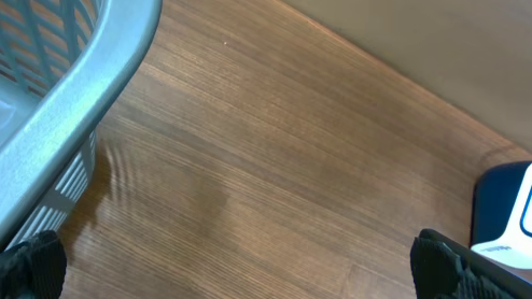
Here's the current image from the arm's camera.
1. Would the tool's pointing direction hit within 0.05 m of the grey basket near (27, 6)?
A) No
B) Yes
A)
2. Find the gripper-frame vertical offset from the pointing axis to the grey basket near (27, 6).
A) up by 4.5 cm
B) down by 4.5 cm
A)
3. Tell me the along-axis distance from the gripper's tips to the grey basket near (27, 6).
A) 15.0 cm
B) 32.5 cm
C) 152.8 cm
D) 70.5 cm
A)
